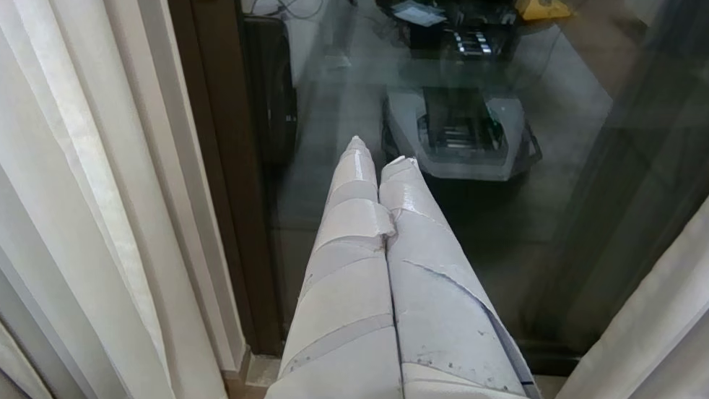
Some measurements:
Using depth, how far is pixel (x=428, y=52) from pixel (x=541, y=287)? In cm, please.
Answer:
66.3 cm
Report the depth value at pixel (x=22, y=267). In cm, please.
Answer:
75.7 cm
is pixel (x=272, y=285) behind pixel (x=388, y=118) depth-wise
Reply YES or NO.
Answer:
YES
